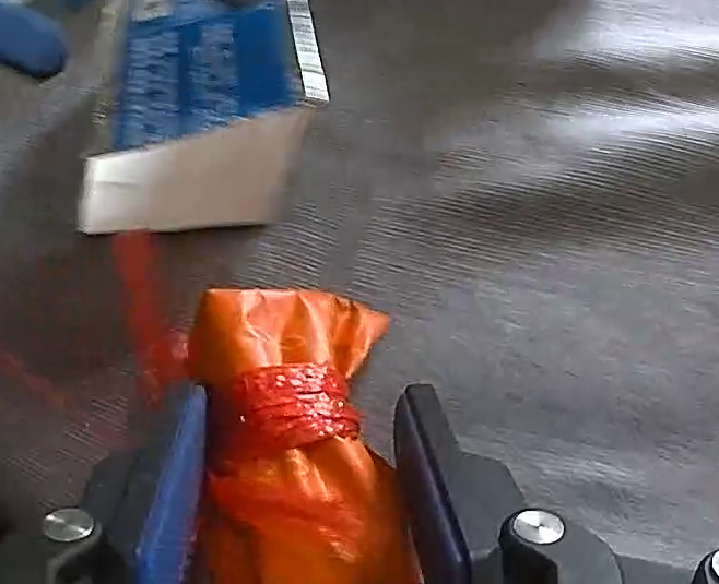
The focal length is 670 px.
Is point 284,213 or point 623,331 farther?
point 284,213

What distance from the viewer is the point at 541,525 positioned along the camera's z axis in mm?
81

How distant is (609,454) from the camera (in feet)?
0.427

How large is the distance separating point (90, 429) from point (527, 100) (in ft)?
0.474

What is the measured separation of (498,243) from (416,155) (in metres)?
0.035

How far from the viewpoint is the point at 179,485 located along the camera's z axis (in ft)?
0.308

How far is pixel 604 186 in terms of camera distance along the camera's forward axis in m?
0.162

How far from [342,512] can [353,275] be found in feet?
0.219

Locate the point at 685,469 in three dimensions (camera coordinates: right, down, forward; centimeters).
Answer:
(6.8, 3.8, 12.5)

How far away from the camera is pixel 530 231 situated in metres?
0.159

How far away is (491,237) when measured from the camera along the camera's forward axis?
160mm

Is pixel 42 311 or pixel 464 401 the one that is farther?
pixel 42 311

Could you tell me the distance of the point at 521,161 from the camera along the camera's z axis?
0.559 feet

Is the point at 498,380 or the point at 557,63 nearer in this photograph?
the point at 498,380

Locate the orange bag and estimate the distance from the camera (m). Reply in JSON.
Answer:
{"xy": [295, 500], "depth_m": 0.106}

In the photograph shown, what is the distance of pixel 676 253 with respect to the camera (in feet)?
0.493

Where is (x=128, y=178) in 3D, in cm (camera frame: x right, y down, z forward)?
(-6.2, -3.0, 17.3)

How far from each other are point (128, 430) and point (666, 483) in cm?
11.8
